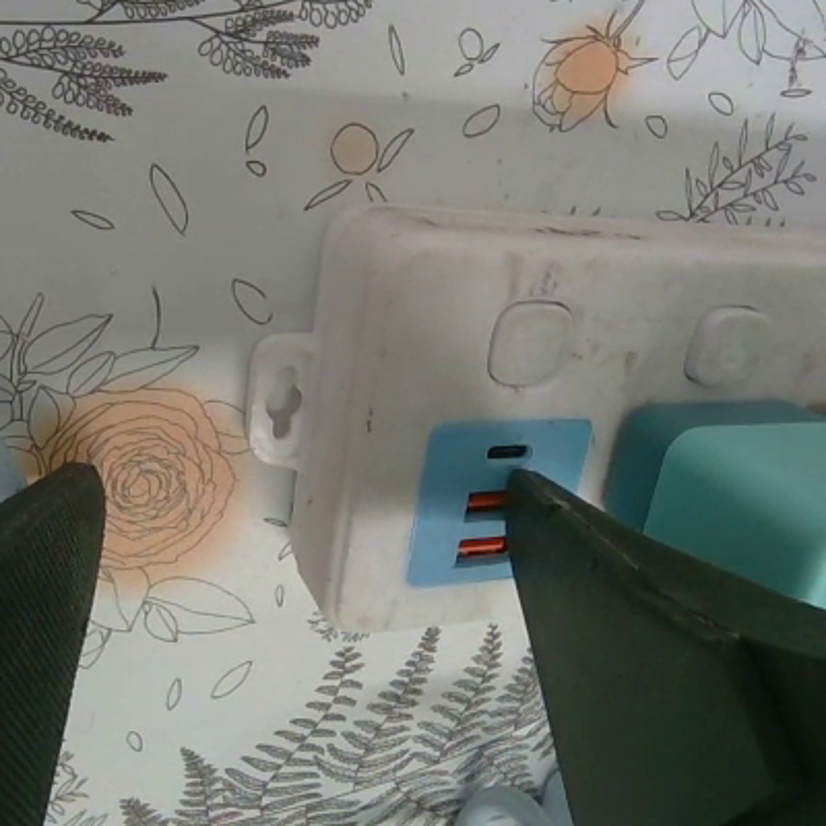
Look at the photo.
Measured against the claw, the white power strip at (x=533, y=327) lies right.
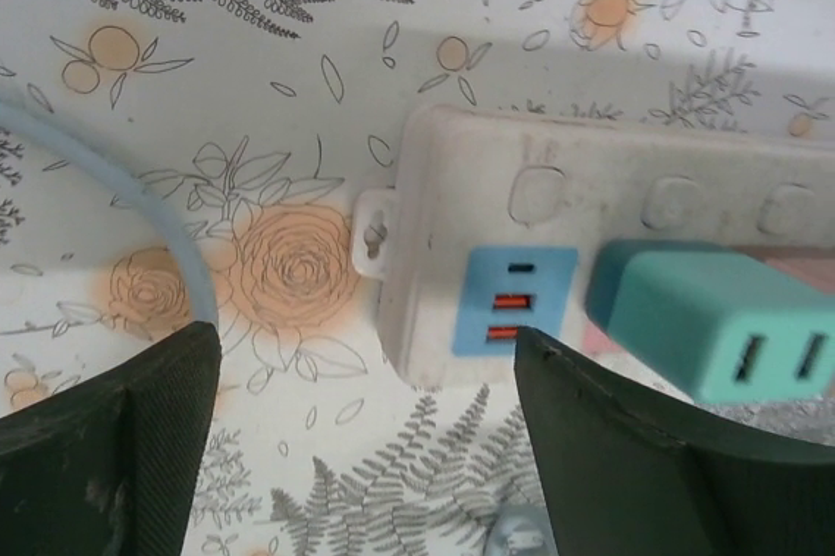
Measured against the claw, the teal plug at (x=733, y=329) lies right.
